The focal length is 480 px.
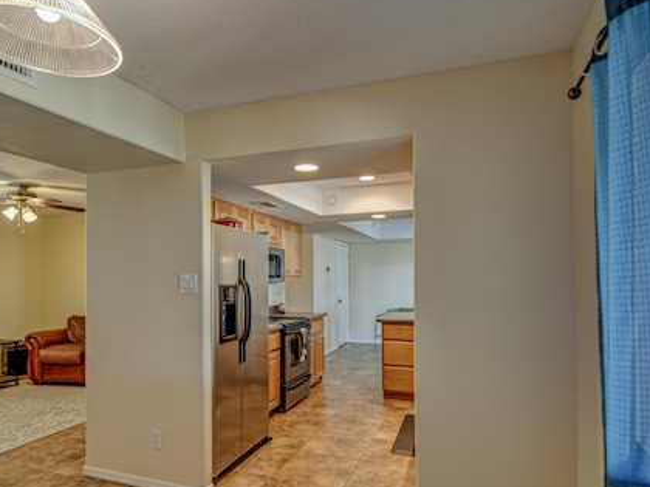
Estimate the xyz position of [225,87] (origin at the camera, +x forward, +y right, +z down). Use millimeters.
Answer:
(2671, -572, -878)

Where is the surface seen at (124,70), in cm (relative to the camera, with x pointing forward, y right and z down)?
(239, -104, -89)

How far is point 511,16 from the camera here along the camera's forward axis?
2080 mm

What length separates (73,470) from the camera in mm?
3234

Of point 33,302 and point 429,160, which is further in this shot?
point 33,302

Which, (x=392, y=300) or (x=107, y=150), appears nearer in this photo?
(x=107, y=150)

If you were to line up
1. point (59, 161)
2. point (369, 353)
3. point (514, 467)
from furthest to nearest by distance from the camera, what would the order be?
point (369, 353), point (59, 161), point (514, 467)

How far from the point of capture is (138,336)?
3069 millimetres

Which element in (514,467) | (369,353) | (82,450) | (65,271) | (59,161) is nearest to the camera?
(514,467)

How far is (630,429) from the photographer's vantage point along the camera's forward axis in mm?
1378

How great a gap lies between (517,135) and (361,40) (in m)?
0.90

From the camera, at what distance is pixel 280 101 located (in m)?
2.87

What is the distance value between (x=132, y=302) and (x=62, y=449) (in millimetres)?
1658

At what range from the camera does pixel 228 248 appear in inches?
131

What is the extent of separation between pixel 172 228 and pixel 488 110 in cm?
195

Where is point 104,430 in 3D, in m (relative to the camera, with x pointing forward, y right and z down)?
(3.13, -1.54, 1.30)

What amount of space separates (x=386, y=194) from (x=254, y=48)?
3489 mm

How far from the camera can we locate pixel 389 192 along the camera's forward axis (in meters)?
5.57

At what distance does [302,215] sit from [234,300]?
2522mm

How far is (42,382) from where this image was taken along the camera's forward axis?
602 centimetres

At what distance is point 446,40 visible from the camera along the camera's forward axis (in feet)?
7.43

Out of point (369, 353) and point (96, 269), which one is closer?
point (96, 269)

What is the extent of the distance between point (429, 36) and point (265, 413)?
3074 millimetres
